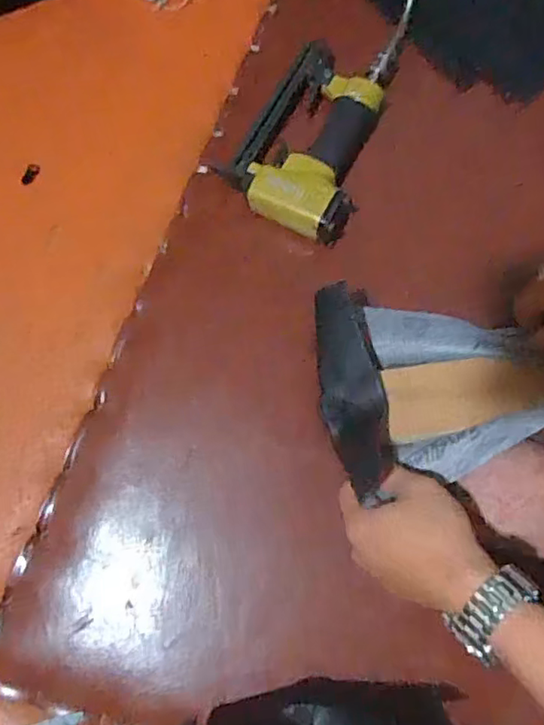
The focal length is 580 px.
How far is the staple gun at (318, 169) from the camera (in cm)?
58.8
